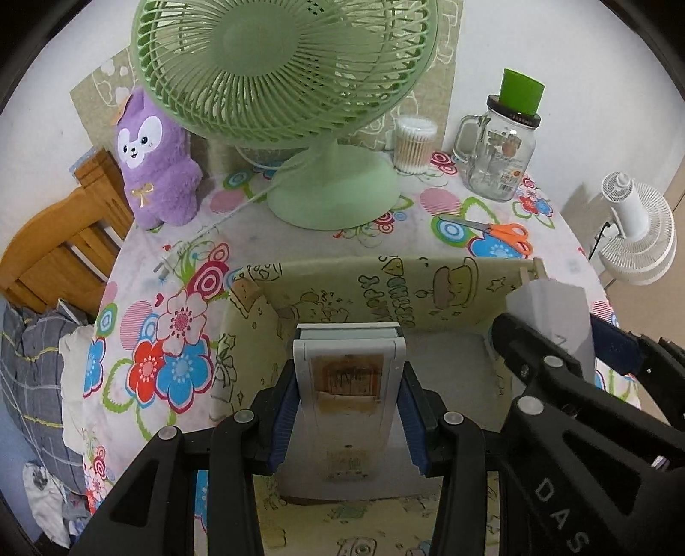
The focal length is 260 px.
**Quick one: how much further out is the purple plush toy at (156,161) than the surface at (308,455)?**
6.4 centimeters

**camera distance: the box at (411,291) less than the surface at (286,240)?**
Yes

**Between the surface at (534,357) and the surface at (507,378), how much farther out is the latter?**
9.1 centimeters

